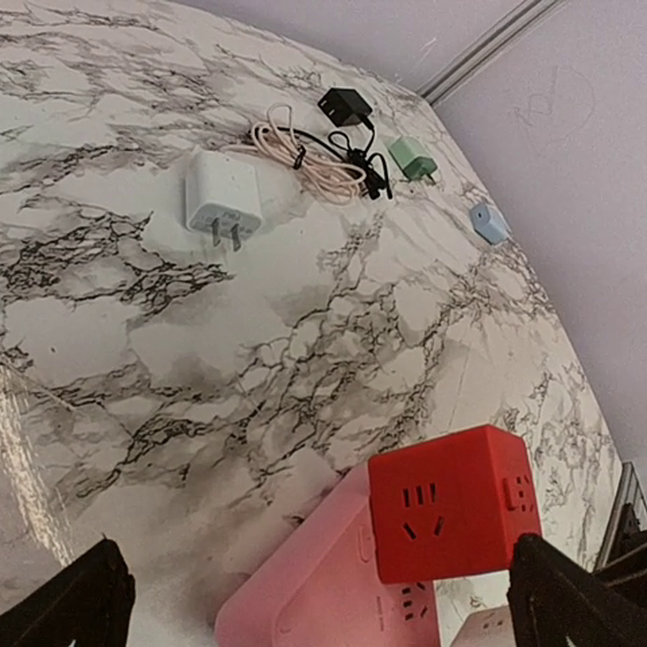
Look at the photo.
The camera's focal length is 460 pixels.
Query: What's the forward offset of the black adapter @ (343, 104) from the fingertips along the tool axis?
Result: about 15.9 inches
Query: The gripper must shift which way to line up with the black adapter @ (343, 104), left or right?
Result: right
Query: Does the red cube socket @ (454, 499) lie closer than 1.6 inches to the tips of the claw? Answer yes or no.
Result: no
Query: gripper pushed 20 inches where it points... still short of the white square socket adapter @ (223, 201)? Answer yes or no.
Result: no
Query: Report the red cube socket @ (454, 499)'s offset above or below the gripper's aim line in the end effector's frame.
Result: down: 1.6 inches
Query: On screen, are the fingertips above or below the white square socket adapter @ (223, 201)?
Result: below
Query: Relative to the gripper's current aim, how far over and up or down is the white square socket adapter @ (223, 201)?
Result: left: 2.0 inches, up: 2.1 inches
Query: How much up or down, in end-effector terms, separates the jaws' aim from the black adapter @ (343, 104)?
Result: up: 4.7 inches
